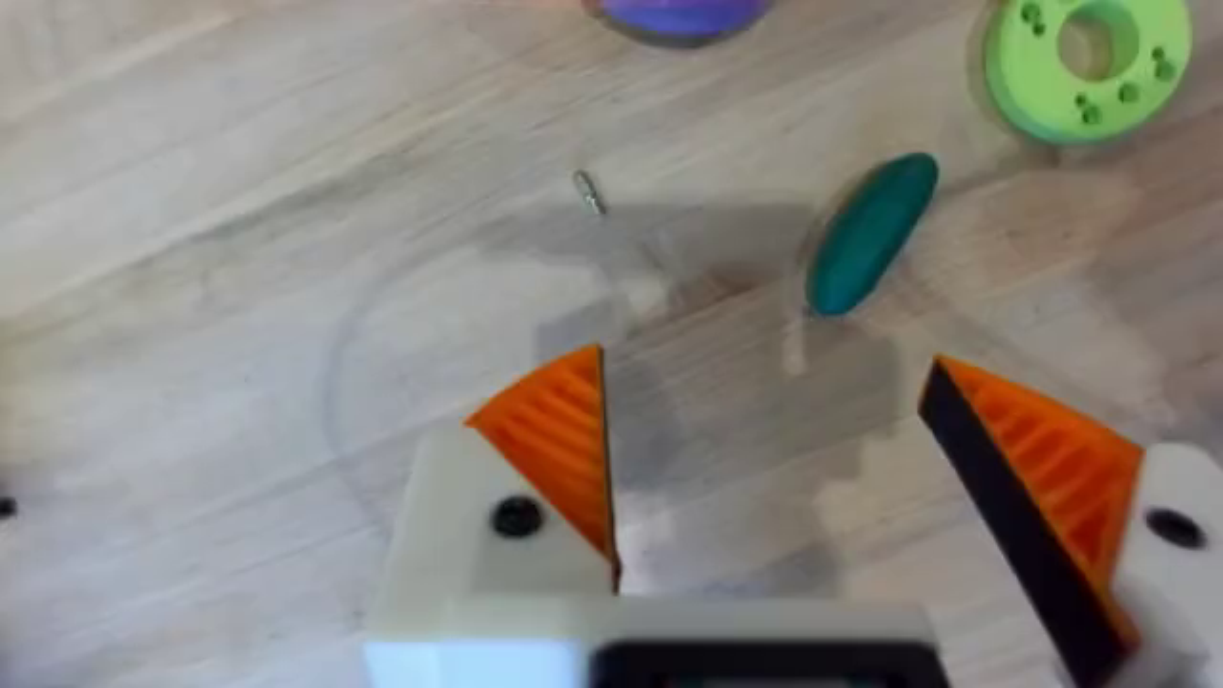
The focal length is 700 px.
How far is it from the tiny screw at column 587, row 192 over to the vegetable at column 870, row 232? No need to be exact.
approx. 6 inches

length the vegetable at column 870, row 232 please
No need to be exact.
approx. 4 inches

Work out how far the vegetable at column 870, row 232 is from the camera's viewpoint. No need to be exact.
approx. 13 inches

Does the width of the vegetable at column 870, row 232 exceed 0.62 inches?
yep

